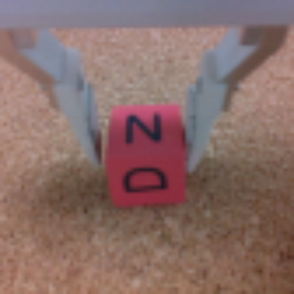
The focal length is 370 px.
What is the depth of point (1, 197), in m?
0.190
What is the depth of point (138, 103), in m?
0.241
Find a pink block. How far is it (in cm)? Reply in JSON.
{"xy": [145, 152], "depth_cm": 16.6}
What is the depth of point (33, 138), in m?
0.222
